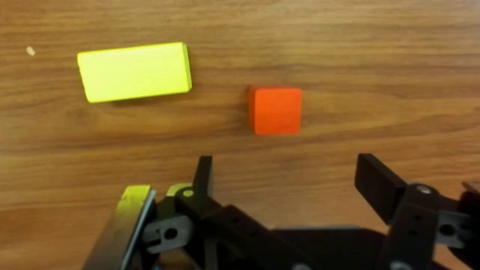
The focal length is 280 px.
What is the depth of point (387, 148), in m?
0.227
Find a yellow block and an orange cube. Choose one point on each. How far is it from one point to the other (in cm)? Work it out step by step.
Yellow block: pixel (125, 73), depth ~ 16.3 cm
Orange cube: pixel (274, 100), depth ~ 17.1 cm
Difference across the image ~ 9.0 cm
Depth difference = 17.1 - 16.3 = 0.8 cm
Straight-line distance = sqrt(difference across the image**2 + depth difference**2) = sqrt(9.0**2 + 0.8**2) = 9.0 cm
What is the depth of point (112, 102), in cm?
20.0
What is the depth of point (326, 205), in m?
0.238
